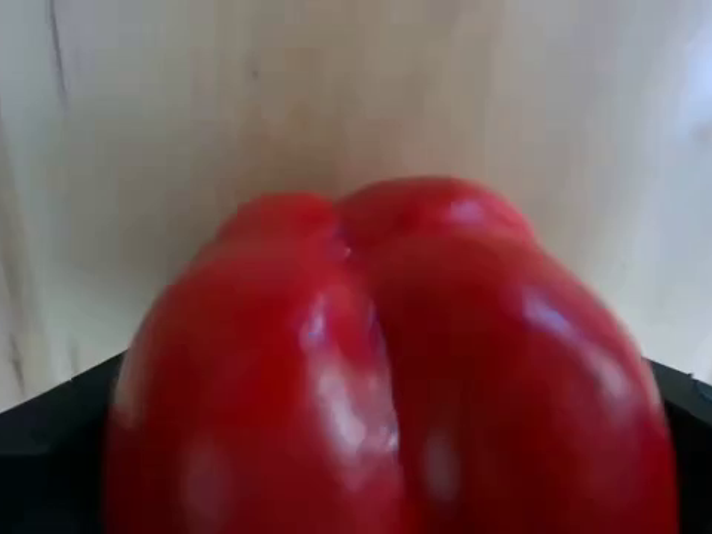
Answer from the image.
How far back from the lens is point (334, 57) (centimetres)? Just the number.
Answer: 9.2
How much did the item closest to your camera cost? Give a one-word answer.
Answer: Unknown
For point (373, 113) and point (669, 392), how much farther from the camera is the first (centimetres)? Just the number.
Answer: 2.5
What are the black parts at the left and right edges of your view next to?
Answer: The red pepper between them
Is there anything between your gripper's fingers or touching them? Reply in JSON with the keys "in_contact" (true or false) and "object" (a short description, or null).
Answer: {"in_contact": true, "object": "shiny red bell pepper"}
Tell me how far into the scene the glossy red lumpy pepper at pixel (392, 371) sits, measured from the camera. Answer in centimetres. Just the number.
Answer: 6.6
